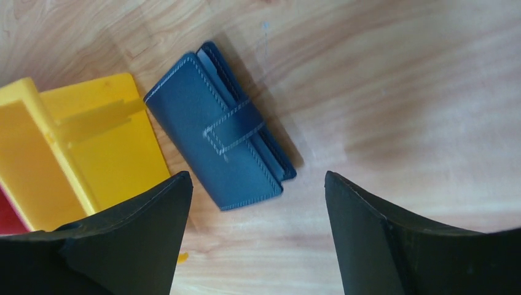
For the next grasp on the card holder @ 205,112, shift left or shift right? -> Left, that's it.
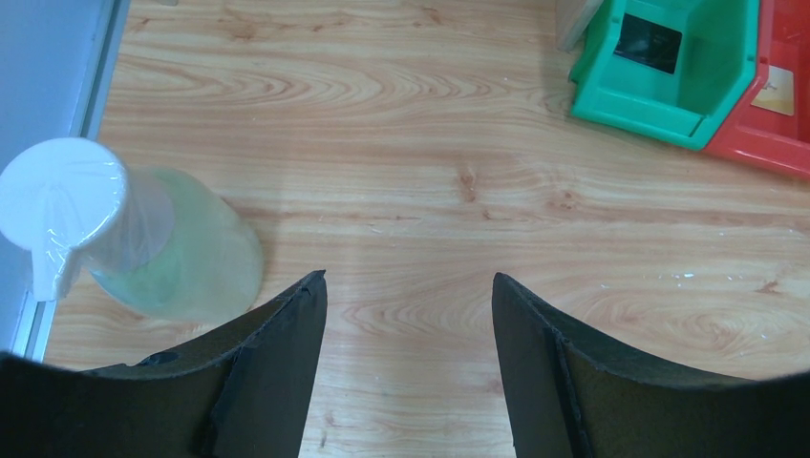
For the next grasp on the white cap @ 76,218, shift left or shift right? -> Left, that's it.
